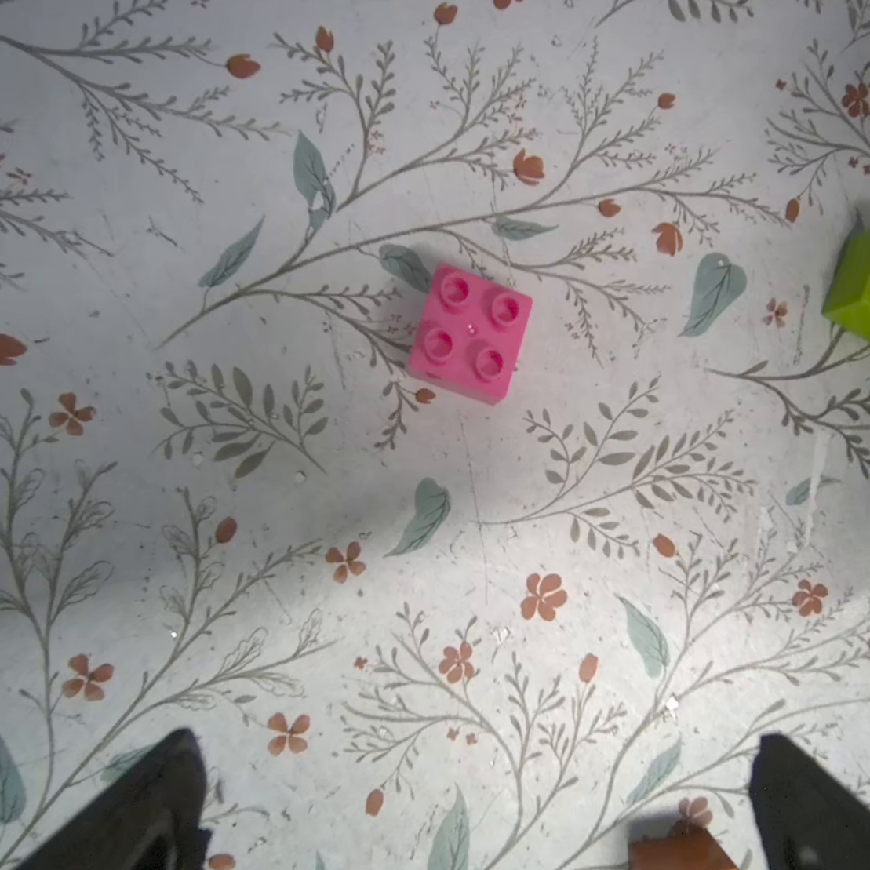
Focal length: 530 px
I'd like to know the width of the pink brick seen at (471, 333). [m] Roughly is fine. Just the number. 0.03
The pink brick seen at (471, 333) is how far from the camera in m? Roughly is fine. Just the number. 0.16
